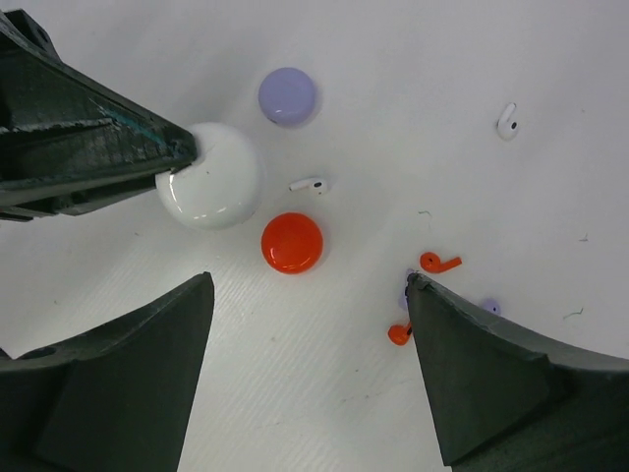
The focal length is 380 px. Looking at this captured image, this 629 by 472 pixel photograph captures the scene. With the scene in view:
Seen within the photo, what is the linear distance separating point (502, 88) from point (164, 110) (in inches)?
11.67

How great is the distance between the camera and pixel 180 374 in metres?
0.112

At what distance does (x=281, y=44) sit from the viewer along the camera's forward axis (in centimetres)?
34.6

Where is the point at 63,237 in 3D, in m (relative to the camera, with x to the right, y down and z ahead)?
(-0.222, 0.000, 0.336)

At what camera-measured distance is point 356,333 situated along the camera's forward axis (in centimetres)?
30.2

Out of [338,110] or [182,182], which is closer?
[182,182]

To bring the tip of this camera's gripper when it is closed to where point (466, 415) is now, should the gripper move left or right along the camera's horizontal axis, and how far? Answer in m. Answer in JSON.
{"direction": "right", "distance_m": 0.039}

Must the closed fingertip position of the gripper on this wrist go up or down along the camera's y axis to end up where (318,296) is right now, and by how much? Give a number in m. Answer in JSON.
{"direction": "down", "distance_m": 0.031}

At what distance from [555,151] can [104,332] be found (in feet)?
1.127

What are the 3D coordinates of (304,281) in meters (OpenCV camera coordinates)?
(-0.008, 0.036, 0.312)

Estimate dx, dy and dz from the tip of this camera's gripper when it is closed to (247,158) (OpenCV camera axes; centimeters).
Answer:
(-2.8, -5.1, 1.8)

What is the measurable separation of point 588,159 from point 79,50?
0.466 metres

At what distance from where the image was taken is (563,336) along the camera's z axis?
0.288 m

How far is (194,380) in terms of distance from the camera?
12.6 cm

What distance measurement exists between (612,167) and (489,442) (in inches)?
12.48

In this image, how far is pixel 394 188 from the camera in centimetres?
31.7

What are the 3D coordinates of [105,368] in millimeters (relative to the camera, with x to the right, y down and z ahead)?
(-39, 25, 72)

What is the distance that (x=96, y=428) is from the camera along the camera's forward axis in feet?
0.226

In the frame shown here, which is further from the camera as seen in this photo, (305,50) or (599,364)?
(305,50)

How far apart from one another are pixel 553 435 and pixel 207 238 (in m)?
0.294

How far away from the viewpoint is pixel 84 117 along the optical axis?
0.152 metres

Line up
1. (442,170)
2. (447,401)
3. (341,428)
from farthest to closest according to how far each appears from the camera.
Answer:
(442,170) > (341,428) > (447,401)

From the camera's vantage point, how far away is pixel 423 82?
32.9 cm

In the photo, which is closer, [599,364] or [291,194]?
[599,364]

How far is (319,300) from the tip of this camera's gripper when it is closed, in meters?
0.163

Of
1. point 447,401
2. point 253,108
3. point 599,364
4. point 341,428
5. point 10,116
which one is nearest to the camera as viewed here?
point 599,364

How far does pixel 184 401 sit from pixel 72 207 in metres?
0.120
